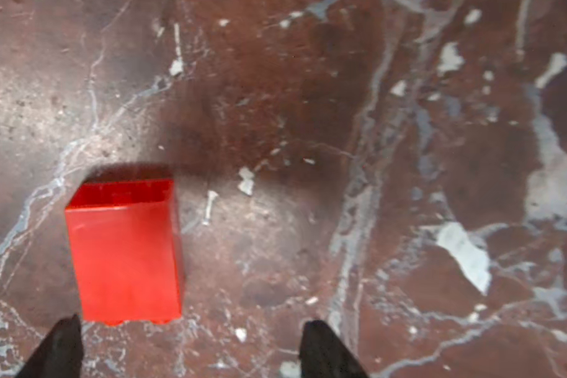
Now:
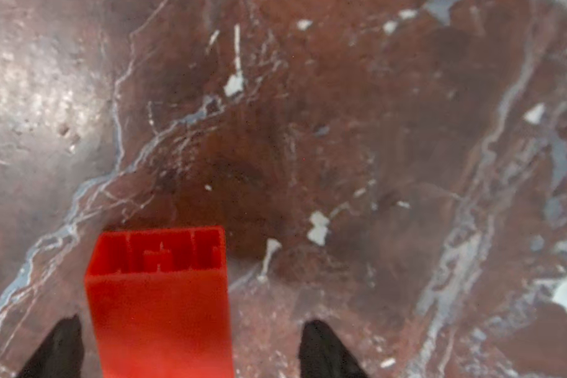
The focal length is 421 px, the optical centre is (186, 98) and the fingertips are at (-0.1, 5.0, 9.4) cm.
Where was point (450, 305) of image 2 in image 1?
[356, 248]
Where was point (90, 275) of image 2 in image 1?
[69, 208]
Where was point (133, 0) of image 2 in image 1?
[102, 6]
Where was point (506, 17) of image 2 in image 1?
[367, 16]
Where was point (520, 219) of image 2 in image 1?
[401, 173]
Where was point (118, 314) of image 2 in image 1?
[90, 240]
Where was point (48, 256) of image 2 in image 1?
[41, 204]
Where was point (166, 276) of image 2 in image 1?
[126, 208]
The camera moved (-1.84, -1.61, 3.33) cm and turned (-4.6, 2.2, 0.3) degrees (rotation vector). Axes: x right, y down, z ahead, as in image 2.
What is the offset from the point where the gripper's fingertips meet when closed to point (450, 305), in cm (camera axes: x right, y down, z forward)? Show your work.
Same point in image 1: (356, 248)
Lens distortion: small
Corrected for the turn = (356, 248) rotated by (4.6, -2.2, -0.3) degrees = (334, 208)
Disparity in x = 334 − 450 = -116 px
Pixels from centre = 334 − 186 = 148 px
Depth = (focal length × move right − pixels from centre × move ahead) ÷ disparity = (421 × (-1.84) − 148 × 3.33) ÷ (-116) = (-774.64 − 492.84) ÷ (-116) = -1267.48 ÷ (-116) = 10.9 cm
Right of the camera ≈ 6.9 cm
Down from the camera ≈ 5.0 cm
From the fingertips = (right, down, depth) − fingertips = (6.9, 5.0, 10.9) − (-0.1, 5.0, 9.4) = (7.0, 0.0, 1.5) cm
Between the fingers? no
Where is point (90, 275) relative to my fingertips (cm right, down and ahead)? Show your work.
Same point in image 1: (69, 208)
Lens distortion: small
Corrected for the turn = (69, 208) rotated by (4.6, -2.2, -0.3) degrees = (54, 174)
Disparity in y = 174 − 275 = -101 px
Pixels from centre = 174 − 98 = 76 px
Depth = (focal length × move down − pixels from centre × move ahead) ÷ disparity = (421 × (-1.61) − 76 × 3.33) ÷ (-101) = (-677.81 − 253.08) ÷ (-101) = -930.89 ÷ (-101) = 9.2 cm
Right of the camera ≈ -2.1 cm
Down from the camera ≈ 3.6 cm
From the fingertips = (right, down, depth) − fingertips = (-2.1, 3.6, 9.2) − (-0.1, 5.0, 9.4) = (-2.0, -1.4, -0.2) cm
Between the fingers? maybe
